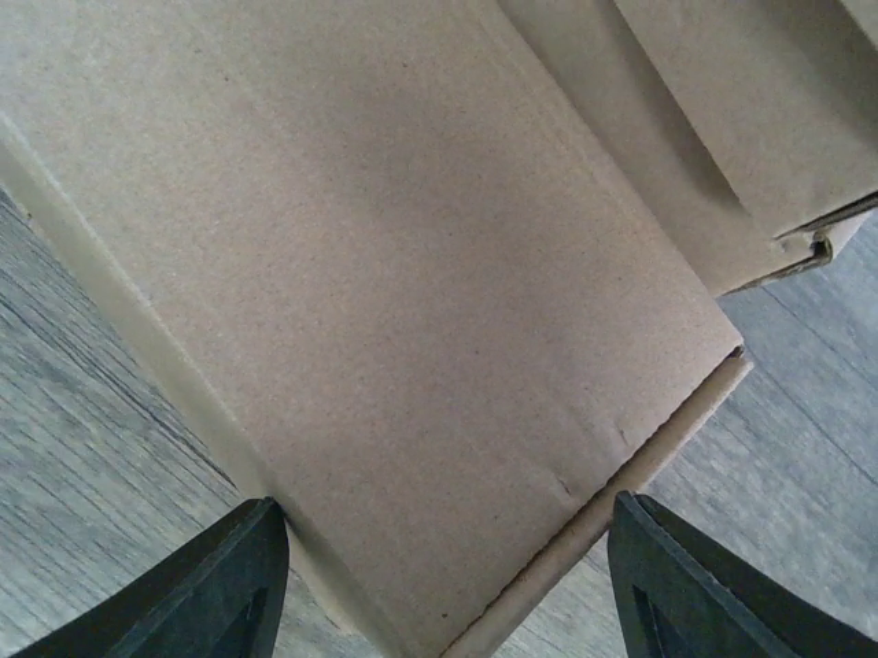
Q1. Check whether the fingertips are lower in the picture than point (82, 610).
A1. no

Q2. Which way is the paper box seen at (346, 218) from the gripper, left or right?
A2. left

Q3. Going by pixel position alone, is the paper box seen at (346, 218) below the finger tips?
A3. no

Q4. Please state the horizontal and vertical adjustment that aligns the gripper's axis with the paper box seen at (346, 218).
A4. left: 1.6 cm, up: 5.3 cm

